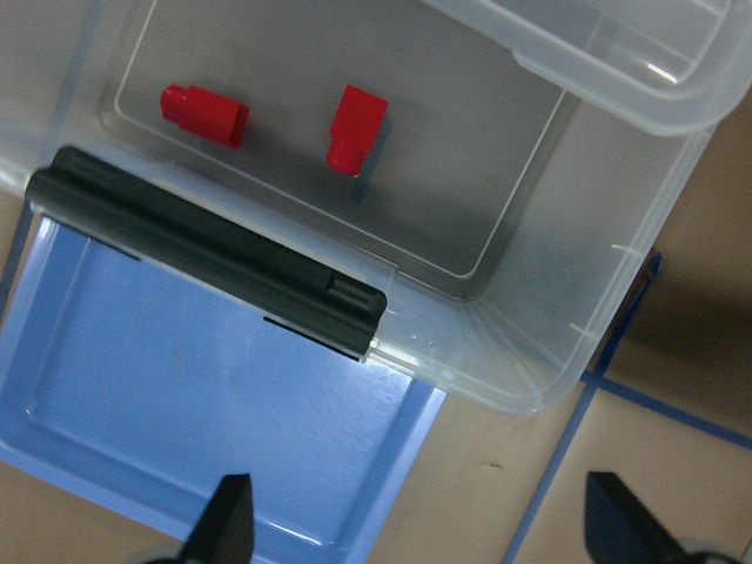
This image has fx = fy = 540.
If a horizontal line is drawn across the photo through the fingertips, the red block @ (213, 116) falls above it.
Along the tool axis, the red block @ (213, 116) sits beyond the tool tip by 24 cm.
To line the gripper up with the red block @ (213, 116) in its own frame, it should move 13 cm to the left and 15 cm up.
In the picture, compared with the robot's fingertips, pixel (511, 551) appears lower.
